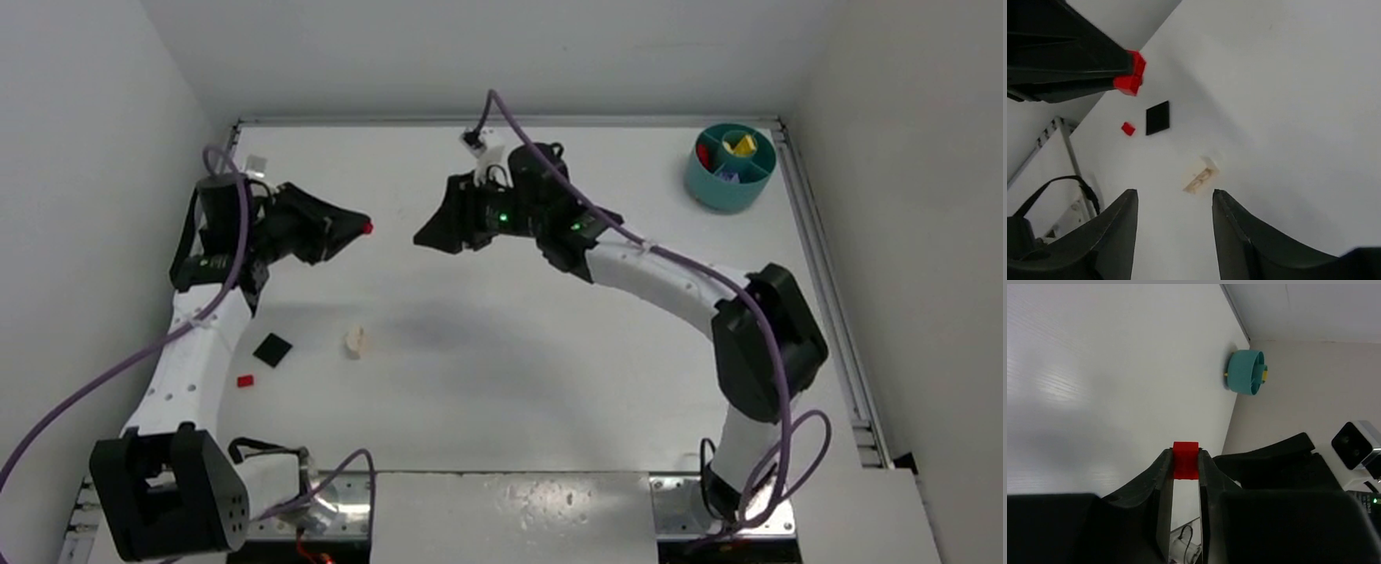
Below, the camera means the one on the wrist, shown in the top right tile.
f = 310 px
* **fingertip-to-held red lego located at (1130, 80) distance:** 7.9 cm
